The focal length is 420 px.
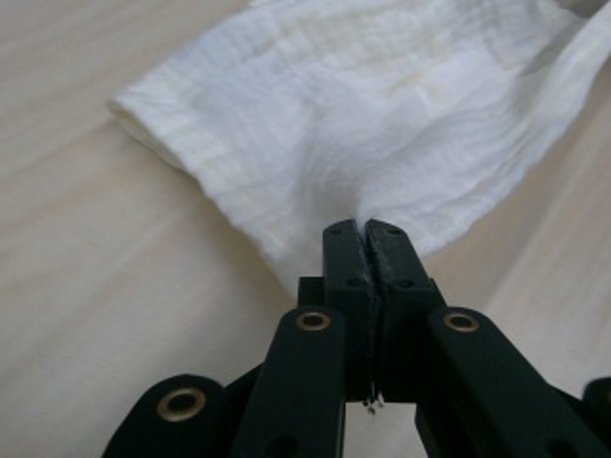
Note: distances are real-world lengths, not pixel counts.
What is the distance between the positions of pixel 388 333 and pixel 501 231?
126mm

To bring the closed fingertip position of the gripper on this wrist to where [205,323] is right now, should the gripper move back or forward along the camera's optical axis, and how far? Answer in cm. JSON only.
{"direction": "forward", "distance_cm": 4.0}

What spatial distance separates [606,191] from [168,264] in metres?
0.206

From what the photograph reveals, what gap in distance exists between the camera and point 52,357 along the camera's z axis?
14.4cm

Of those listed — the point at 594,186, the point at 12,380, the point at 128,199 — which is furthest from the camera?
the point at 594,186

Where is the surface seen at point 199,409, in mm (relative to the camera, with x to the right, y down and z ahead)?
(-14, 25, 58)

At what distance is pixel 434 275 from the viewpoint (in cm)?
16.8

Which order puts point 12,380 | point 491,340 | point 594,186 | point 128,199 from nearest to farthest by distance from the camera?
point 491,340 < point 12,380 < point 128,199 < point 594,186

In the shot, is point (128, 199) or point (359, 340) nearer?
point (359, 340)

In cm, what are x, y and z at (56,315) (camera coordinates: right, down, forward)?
(-8.8, 3.1, 15.1)

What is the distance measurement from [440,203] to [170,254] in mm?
108

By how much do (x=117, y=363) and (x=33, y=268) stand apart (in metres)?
0.050

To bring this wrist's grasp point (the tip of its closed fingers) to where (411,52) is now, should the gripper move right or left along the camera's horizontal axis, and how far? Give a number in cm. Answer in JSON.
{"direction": "right", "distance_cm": 3.9}

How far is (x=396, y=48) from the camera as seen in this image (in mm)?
207

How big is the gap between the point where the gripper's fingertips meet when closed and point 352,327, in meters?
0.036

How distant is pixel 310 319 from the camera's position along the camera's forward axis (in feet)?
0.243

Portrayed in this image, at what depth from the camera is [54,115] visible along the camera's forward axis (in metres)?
0.192

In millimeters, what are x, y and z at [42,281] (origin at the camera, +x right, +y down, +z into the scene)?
(-96, 19, 156)

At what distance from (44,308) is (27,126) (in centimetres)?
8.7

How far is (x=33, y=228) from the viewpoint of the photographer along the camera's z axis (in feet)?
0.543

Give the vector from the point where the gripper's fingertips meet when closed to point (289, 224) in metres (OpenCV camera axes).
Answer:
(-0.021, -0.009, 0.049)

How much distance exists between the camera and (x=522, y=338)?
15.8 centimetres

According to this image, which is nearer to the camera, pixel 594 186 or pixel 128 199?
pixel 128 199

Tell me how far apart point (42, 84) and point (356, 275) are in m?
0.194

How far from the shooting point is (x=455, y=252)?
0.173m

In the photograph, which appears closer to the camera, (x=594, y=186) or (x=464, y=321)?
(x=464, y=321)

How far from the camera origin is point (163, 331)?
0.151 m
